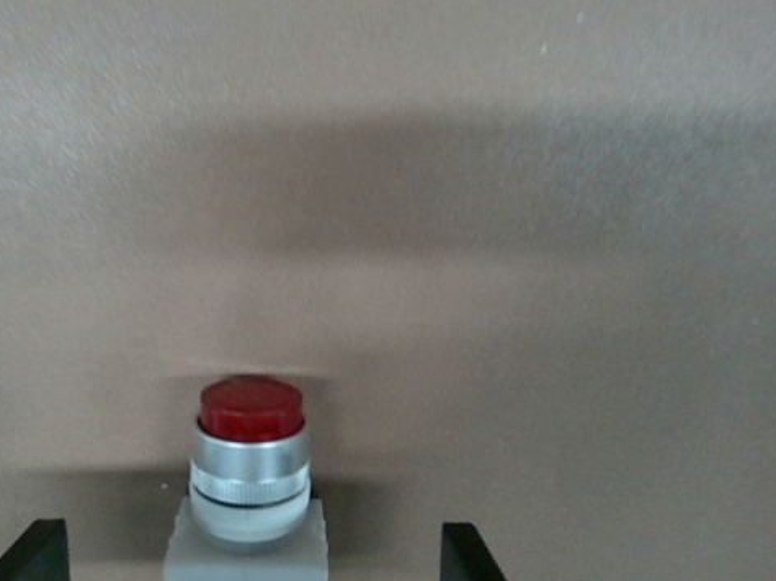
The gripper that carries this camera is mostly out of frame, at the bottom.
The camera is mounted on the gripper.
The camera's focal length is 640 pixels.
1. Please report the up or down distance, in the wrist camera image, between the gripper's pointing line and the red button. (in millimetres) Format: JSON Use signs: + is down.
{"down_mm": -45}
